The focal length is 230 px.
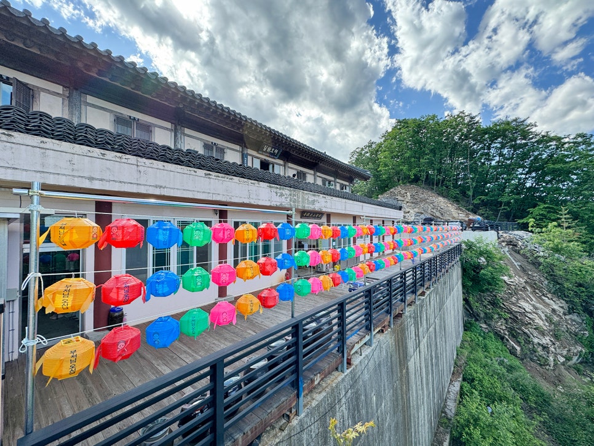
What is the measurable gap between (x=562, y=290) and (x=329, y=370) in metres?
23.0

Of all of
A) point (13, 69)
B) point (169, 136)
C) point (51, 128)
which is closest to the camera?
point (51, 128)

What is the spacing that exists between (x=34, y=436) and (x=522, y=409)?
48.7ft

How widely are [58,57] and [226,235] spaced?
17.9 ft

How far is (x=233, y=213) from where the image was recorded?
24.5 ft

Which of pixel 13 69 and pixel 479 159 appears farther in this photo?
pixel 479 159

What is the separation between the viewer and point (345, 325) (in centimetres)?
392

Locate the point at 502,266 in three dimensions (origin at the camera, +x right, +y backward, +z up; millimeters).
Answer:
(12821, -14148, -2730)

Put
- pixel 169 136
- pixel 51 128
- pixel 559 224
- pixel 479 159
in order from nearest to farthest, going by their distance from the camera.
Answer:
pixel 51 128 < pixel 169 136 < pixel 559 224 < pixel 479 159

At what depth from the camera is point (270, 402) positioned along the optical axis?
2.79 metres

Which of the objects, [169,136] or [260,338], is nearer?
[260,338]

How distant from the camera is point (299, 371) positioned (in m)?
3.03

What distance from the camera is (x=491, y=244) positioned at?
622 inches

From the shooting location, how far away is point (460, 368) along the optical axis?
10.2 meters

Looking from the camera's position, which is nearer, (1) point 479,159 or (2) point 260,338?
(2) point 260,338

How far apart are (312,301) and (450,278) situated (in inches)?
304

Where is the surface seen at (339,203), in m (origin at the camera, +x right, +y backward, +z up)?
(1.96, -10.52, 0.92)

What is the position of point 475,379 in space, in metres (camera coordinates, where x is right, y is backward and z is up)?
(7.64, -9.68, -6.68)

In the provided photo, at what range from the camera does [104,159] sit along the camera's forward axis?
13.9 feet

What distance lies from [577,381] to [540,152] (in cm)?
2716

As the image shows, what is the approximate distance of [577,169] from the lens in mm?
24656

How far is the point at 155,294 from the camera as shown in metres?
3.07

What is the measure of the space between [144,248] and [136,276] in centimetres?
74
